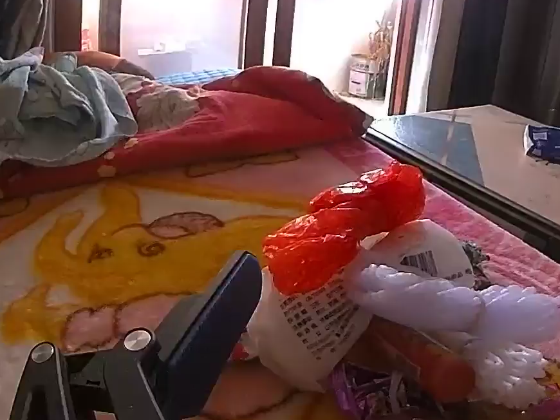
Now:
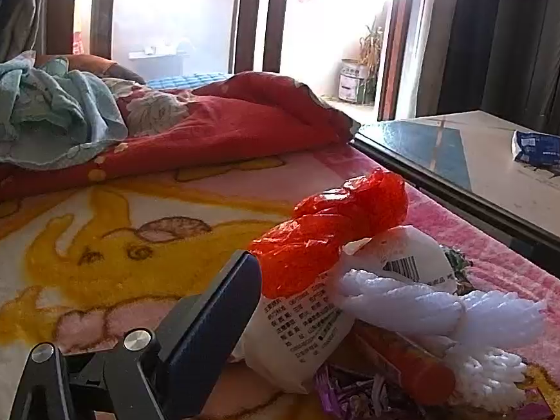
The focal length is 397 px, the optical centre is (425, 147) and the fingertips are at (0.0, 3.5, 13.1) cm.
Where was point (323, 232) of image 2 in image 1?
[340, 226]
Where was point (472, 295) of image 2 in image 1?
[491, 290]
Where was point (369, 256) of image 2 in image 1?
[387, 251]
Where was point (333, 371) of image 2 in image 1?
[349, 368]
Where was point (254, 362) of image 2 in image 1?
[269, 360]
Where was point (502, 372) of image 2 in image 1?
[523, 367]
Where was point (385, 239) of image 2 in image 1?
[403, 234]
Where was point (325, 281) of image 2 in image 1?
[342, 276]
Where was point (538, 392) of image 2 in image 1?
[557, 388]
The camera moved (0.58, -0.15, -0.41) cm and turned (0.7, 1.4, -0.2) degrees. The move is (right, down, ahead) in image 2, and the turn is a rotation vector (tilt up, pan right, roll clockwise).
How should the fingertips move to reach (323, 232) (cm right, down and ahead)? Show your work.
Same point in image 1: (340, 226)
Lens distortion: small
Without the rotation = (340, 226) rotated by (-0.7, -1.4, 0.2) degrees = (329, 231)
Parallax in x = 329 - 323 = 6 px, too small to triangulate
Depth by eye ~ 22.0 cm
Right of the camera ~ -5.9 cm
Down from the camera ~ 4.9 cm
Offset = (right, down, depth) - fingertips = (-5.9, 4.9, 22.0) - (0.0, 3.5, 13.1) = (-5.9, 1.4, 8.9) cm
If I closed now, would that point be between the fingertips? no
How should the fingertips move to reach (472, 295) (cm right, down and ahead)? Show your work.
Same point in image 1: (491, 290)
Lens distortion: small
Without the rotation = (491, 290) rotated by (-0.7, -1.4, 0.2) degrees = (481, 295)
Parallax in x = 481 - 472 = 9 px, too small to triangulate
Depth by eye ~ 24.9 cm
Right of the camera ~ 3.1 cm
Down from the camera ~ 9.8 cm
Offset = (right, down, depth) - fingertips = (3.1, 9.8, 24.9) - (0.0, 3.5, 13.1) = (3.1, 6.3, 11.8) cm
If I closed now, would that point be between the fingertips? no
